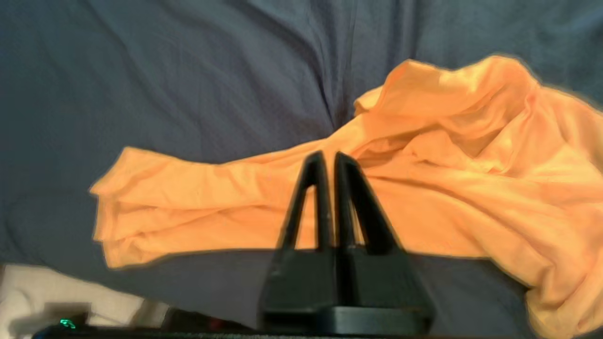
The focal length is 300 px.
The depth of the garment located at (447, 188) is 27.6 cm.
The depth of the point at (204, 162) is 37.0 cm.
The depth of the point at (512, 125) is 28.8 cm.
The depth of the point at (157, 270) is 37.8 cm.
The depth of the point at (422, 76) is 23.7 cm.
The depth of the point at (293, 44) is 36.7 cm.
